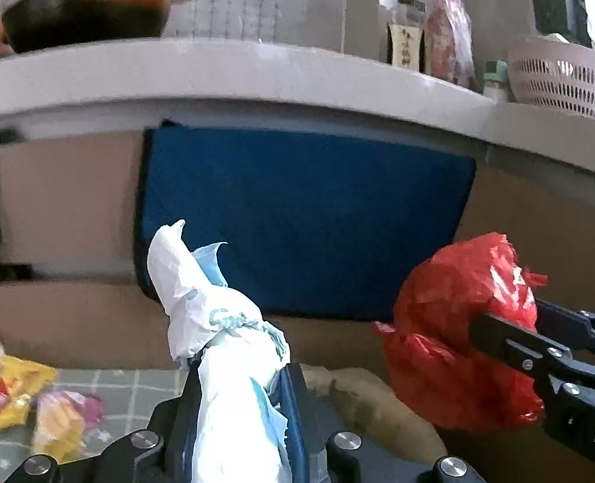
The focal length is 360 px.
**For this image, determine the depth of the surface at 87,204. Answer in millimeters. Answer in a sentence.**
Looking through the camera, the surface at 87,204 is about 298 millimeters away.

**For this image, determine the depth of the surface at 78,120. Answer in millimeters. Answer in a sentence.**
Looking through the camera, the surface at 78,120 is about 284 millimeters away.

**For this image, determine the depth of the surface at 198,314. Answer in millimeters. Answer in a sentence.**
Looking through the camera, the surface at 198,314 is about 119 millimeters away.

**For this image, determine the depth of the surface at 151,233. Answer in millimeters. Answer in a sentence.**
Looking through the camera, the surface at 151,233 is about 315 millimeters away.

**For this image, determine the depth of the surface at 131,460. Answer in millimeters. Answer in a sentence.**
Looking through the camera, the surface at 131,460 is about 59 millimeters away.

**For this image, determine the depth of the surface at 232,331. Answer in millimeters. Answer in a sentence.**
Looking through the camera, the surface at 232,331 is about 118 millimeters away.

